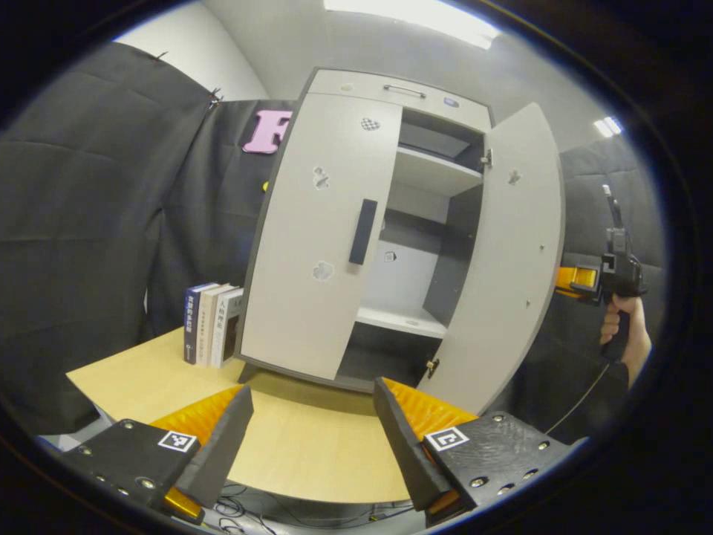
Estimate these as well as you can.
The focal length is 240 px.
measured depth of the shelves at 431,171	58 centimeters
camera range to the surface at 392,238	81 centimeters
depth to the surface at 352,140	48 centimeters
